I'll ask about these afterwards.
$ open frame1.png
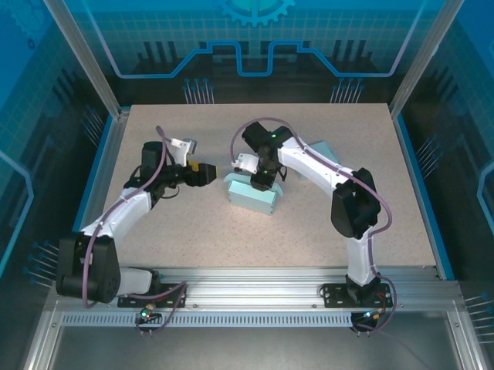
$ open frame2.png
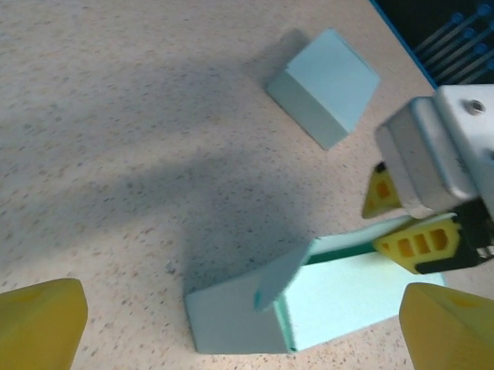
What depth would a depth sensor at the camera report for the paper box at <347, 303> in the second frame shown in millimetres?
About 196 mm.
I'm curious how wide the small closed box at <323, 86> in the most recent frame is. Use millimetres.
About 103 mm.
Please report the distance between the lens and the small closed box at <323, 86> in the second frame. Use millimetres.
About 404 mm.
